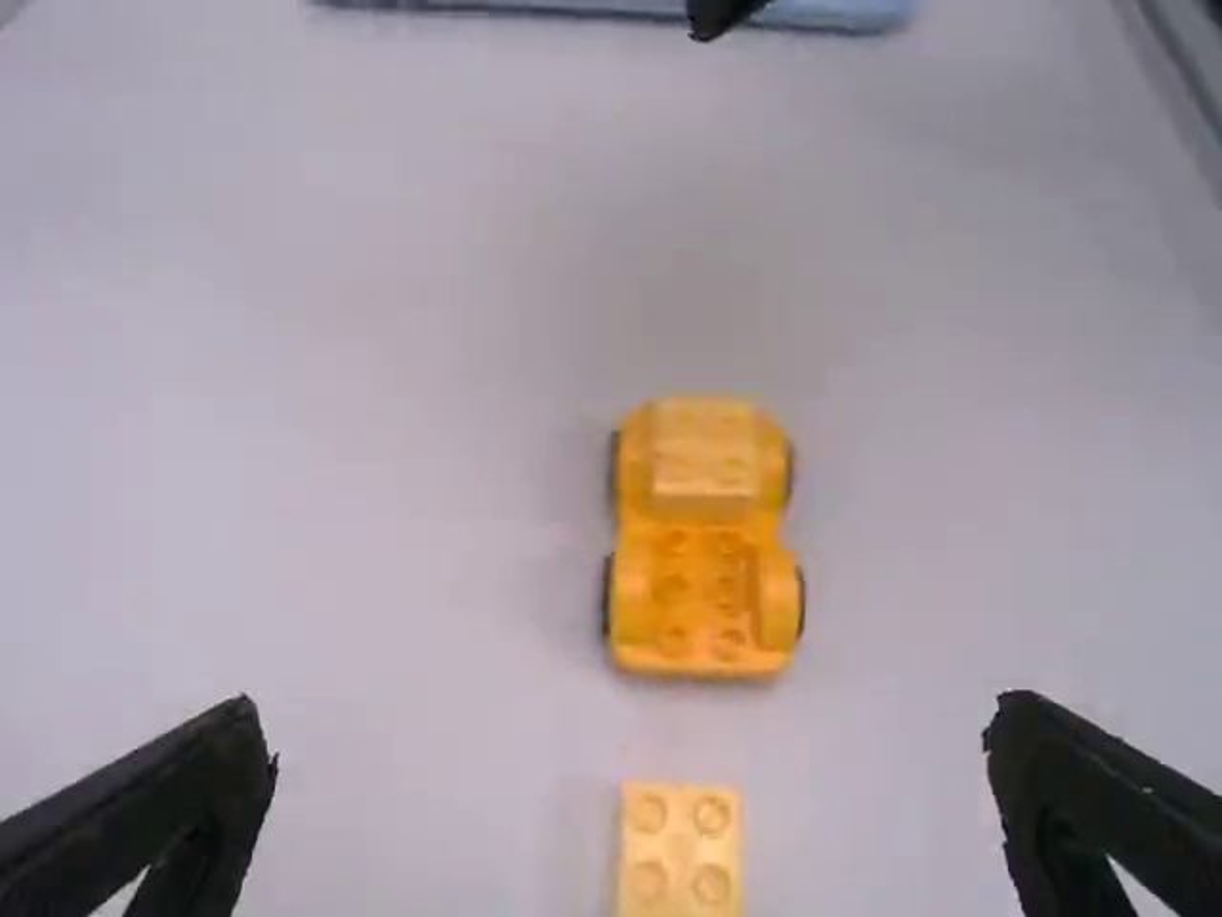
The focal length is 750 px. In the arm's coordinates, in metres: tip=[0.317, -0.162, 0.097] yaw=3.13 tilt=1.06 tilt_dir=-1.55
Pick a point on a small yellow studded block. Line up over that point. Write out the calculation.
Small yellow studded block: pixel (682, 837)
Spot straight below the gripper: (659, 853)
Offset right in the image ≈ 0.006 m
Offset up in the image ≈ 0.003 m
Image right, in the arm's axes = (cos(yaw), sin(yaw)) = (cos(3.13), sin(3.13)) = (-1.000, 0.012)
Image up, in the arm's axes = (-sin(yaw), cos(yaw)) = (-0.012, -1.000)
Move = offset right × image right + offset up × image up = 0.006 × (-1.000, 0.012) + 0.003 × (-0.012, -1.000) = (-0.006, -0.003) m
Goal = tip + move = (0.317, -0.162) + (-0.006, -0.003) = (0.311, -0.165) m
Distance to move = √((-0.006)² + (-0.003)²) = 0.007 m
Lined up before moving (within 0.02 m)? 0.007 < 0.02, so yes
